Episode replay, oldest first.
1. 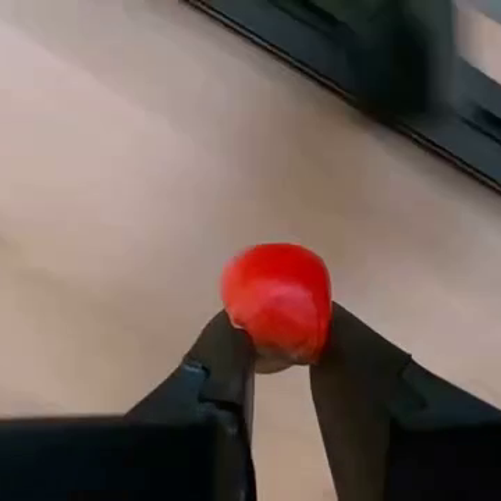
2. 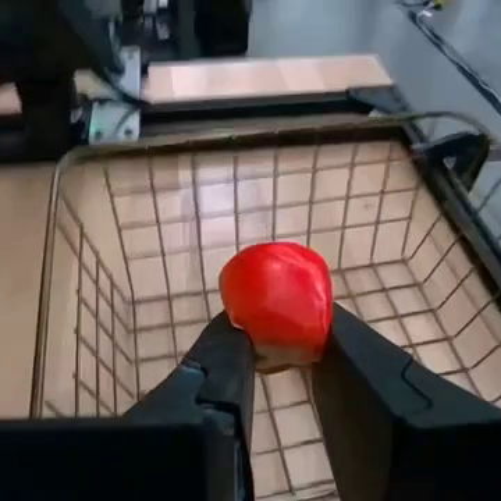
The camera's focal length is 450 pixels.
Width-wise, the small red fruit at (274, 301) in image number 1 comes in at 23 millimeters.
